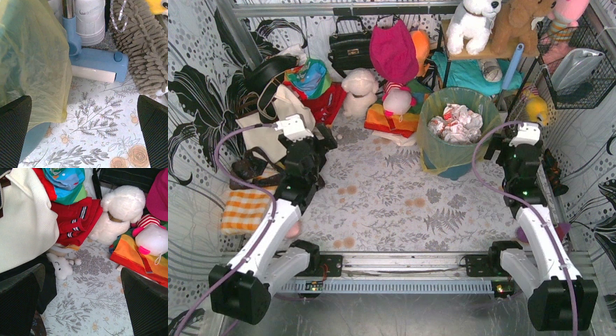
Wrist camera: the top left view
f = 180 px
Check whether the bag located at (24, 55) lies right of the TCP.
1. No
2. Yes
1
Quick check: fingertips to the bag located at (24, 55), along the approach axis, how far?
19 mm
